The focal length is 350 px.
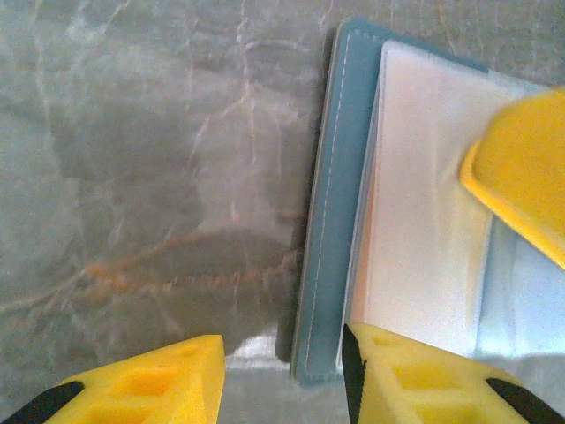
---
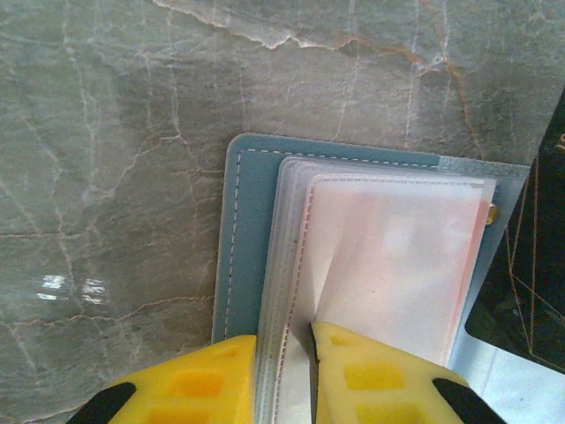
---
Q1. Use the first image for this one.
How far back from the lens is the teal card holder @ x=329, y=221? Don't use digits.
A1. Ten centimetres

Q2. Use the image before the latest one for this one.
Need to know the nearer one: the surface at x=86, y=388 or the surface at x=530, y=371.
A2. The surface at x=86, y=388

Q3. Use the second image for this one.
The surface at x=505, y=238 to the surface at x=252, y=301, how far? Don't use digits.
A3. Seven centimetres

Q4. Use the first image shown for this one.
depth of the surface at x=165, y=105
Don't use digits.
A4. Eight centimetres

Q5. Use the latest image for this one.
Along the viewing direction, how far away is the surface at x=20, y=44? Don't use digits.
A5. Seven centimetres

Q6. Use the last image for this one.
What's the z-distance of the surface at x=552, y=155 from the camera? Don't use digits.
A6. Eight centimetres

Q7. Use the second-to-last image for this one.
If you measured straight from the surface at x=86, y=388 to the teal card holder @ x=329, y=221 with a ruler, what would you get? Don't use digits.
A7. Seven centimetres

